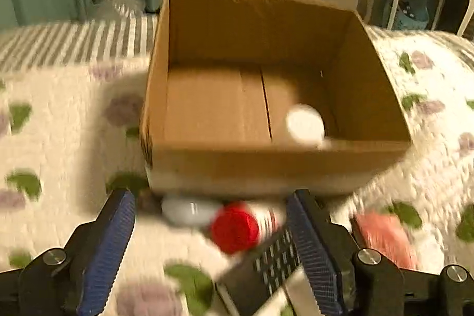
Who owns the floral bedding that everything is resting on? I can't tell from the photo who owns the bedding.
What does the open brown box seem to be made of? Brown cardboard
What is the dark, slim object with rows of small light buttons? It looks like a remote control.
